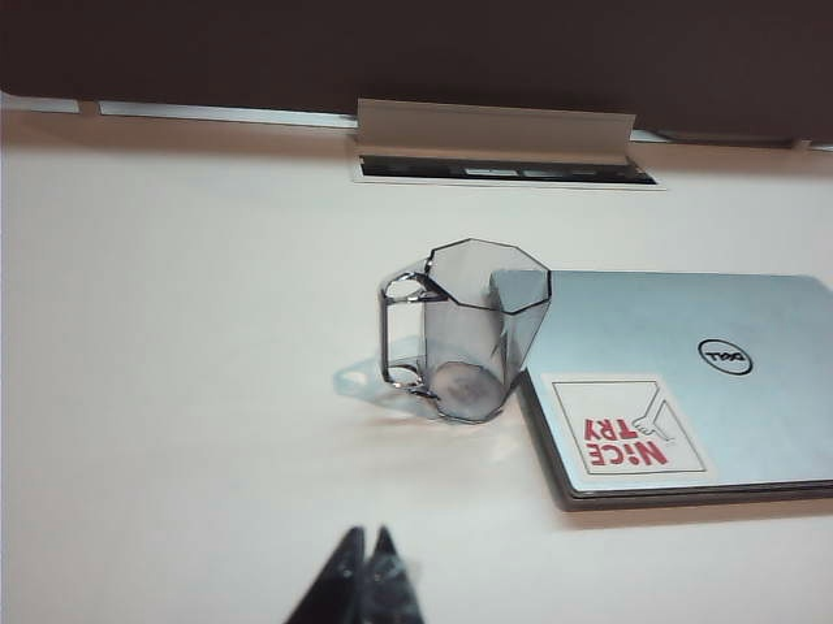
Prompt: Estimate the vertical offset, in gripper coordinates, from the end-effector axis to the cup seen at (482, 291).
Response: down 0.100 metres

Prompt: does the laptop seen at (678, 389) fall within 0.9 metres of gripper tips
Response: yep

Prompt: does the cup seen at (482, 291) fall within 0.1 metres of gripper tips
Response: nope

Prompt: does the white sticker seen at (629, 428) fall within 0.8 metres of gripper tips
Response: yep

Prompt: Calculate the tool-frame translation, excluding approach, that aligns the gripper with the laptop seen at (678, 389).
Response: right 0.184 metres, then down 0.171 metres

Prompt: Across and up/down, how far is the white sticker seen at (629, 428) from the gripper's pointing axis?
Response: right 0.138 metres, then down 0.172 metres

